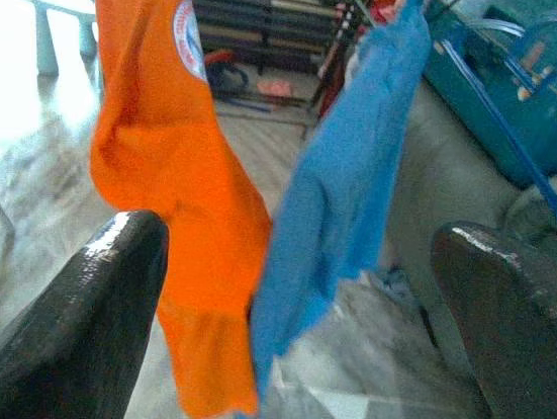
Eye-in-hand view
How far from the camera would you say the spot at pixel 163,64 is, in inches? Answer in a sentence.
The range from the camera to the spot at pixel 163,64 is 11.6 inches.
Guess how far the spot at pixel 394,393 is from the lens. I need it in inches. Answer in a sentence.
The z-distance from the camera to the spot at pixel 394,393 is 34.5 inches.
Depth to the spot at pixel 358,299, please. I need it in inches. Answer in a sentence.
Measured from the camera, the spot at pixel 358,299 is 40.2 inches away.
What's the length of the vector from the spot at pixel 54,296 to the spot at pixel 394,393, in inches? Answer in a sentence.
The direct distance between the spot at pixel 54,296 and the spot at pixel 394,393 works out to 37.1 inches.
